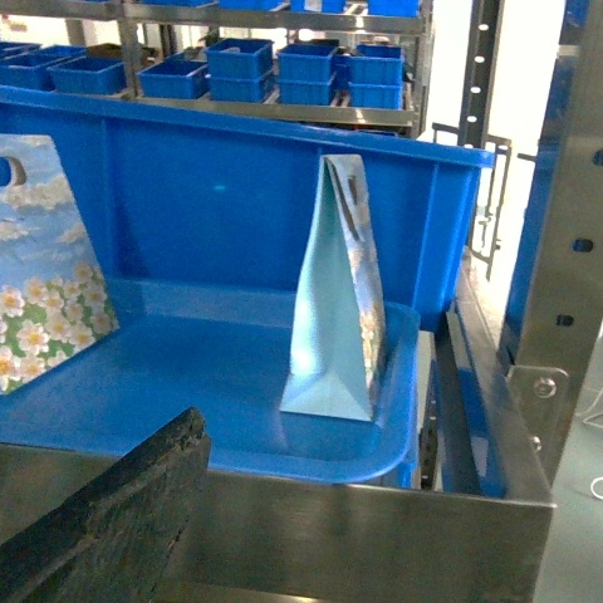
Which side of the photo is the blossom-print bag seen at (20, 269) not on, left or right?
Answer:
right
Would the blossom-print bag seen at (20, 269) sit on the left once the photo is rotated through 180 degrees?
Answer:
no
